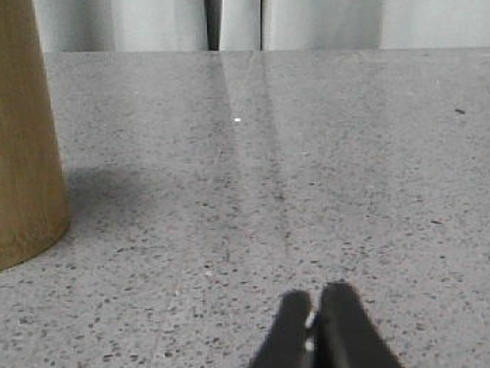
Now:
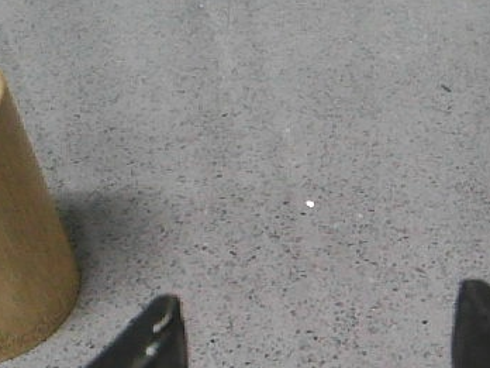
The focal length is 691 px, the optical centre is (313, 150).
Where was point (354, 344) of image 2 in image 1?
[363, 271]
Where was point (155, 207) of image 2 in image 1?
[157, 178]
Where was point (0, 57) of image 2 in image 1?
hidden
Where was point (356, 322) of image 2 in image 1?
[366, 255]
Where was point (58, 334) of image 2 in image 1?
[37, 259]
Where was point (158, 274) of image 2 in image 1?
[153, 220]
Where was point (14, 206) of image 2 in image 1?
[14, 73]
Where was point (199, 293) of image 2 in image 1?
[196, 234]
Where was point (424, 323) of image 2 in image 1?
[442, 258]
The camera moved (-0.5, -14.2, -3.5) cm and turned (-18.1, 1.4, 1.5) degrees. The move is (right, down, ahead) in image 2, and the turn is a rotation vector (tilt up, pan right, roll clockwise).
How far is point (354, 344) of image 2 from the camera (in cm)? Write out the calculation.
Match in image 1: (363, 271)
Lens distortion: small
Without the rotation = (363, 271) rotated by (18.1, -1.4, -1.5) degrees = (346, 50)
Disparity in y = 50 − 344 = -294 px
Pixels from centre = 50 − 150 = -100 px
Depth = (focal length × move down − pixels from centre × move ahead) ÷ disparity = (691 × (-14.2) − (-100) × (-3.5)) ÷ (-294) = (-9812.2 − 350) ÷ (-294) = -10162.2 ÷ (-294) = 34.6 cm
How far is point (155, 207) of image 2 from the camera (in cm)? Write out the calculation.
Match in image 1: (157, 178)
Lens distortion: small
Without the rotation = (157, 178) rotated by (18.1, -1.4, -1.5) degrees = (131, -41)
Disparity in y = -41 − 207 = -248 px
Pixels from centre = -41 − 150 = -191 px
Depth = (focal length × move down − pixels from centre × move ahead) ÷ disparity = (691 × (-14.2) − (-191) × (-3.5)) ÷ (-248) = (-9812.2 − 668.5) ÷ (-248) = -10480.7 ÷ (-248) = 42.3 cm
